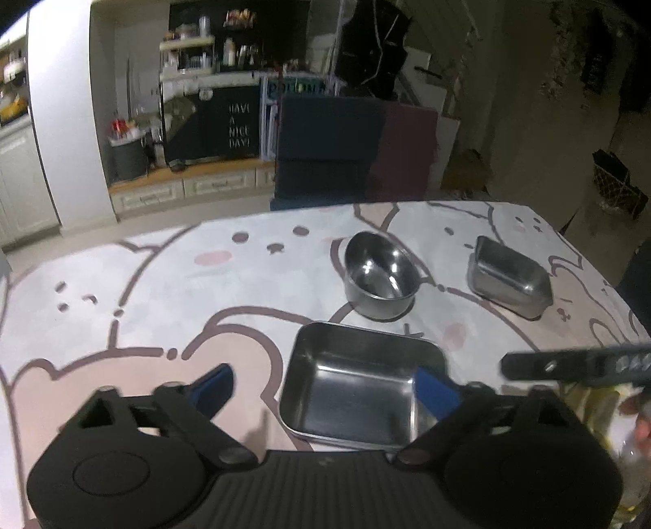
<question>Compute the depth of the tablecloth located at (162, 293) in camera coordinates.</question>
<answer>0.32 m.</answer>
<question>Compute the depth of the spot at pixel (315, 449) in camera coordinates.</question>
<answer>0.23 m.</answer>
<question>Compute the depth of the spot at pixel (397, 227) in camera coordinates.</question>
<answer>0.48 m.</answer>
<question>Compute the depth of the spot at pixel (209, 175) in camera coordinates.</question>
<answer>1.72 m.</answer>
